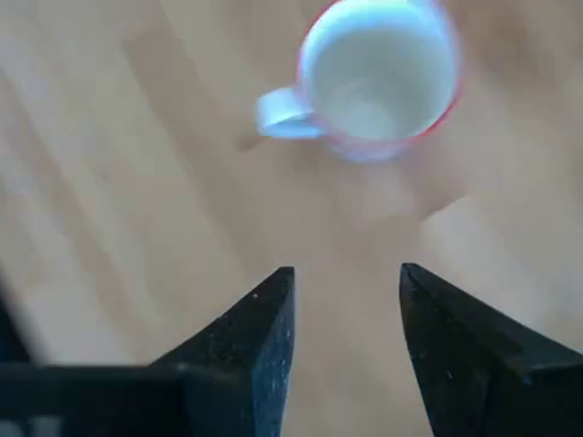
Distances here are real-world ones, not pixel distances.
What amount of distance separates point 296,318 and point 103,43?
10.88 inches

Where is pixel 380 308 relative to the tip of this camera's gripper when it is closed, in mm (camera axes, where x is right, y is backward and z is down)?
(52, -189, 50)

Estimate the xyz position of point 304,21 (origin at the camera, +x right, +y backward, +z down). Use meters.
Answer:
(0.010, -0.308, -0.154)

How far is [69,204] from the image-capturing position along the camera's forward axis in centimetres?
34.0

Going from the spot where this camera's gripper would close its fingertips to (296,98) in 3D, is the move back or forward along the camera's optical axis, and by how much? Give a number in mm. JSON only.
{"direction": "forward", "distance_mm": 101}

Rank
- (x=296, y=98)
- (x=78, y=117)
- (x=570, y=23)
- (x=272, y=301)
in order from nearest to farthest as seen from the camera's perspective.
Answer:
(x=272, y=301) < (x=296, y=98) < (x=570, y=23) < (x=78, y=117)

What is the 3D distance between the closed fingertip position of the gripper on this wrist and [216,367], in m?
0.06

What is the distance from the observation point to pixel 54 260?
1.124 ft

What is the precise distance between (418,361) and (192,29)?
31.6 centimetres

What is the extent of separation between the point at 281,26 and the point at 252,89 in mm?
54

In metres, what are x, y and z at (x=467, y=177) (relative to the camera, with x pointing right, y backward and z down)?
(0.130, -0.288, -0.030)

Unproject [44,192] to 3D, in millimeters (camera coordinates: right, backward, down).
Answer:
(-209, -344, -22)

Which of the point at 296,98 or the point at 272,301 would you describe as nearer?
the point at 272,301

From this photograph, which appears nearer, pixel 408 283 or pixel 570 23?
pixel 408 283

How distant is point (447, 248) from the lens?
29.0 centimetres

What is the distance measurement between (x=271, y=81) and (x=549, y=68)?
207 mm

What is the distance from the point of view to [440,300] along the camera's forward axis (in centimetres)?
7.9

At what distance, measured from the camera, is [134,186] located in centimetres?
33.0

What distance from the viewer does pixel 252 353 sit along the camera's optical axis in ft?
0.20

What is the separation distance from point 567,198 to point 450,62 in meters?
0.16

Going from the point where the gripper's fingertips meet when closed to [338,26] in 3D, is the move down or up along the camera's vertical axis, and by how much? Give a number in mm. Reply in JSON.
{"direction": "up", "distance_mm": 118}

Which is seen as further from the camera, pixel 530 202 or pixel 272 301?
pixel 530 202

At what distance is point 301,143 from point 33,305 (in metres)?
0.27

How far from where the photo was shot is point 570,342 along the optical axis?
0.28 meters

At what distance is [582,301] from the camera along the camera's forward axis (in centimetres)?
27.4

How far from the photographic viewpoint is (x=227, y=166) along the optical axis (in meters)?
0.32

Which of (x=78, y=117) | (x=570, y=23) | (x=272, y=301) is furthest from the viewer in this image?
(x=78, y=117)
